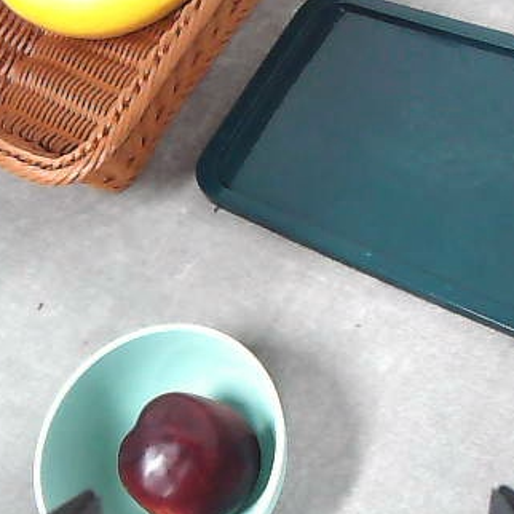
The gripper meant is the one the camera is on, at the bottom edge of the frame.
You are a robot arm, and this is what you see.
**Question:** If I wanted my jaws lined up with the plum, how far would I slide sideways? Reply in plain English.
**Answer:** That's 4.6cm left.

**Question:** How far does the TCP still need to travel forward to reach the level of the dark teal tray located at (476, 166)? Reply in plain English.
**Answer:** Roughly 29.2cm ahead of the tips.

**Question:** Tool tip moves 10cm along its heading. Still short of the bowl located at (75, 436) afterwards?
**Answer:** Yes.

**Question:** sideways move needed to align with the bowl? Reply in plain English.
**Answer:** My estimate is 10.5cm left.

**Question:** How far left/right must the TCP travel to sit in line with the dark teal tray? Reply in plain English.
**Answer:** Probably 9.7cm right.

**Question:** For this image, determine the depth of the plum. Reply in plain English.
**Answer:** The depth is 31.1cm.

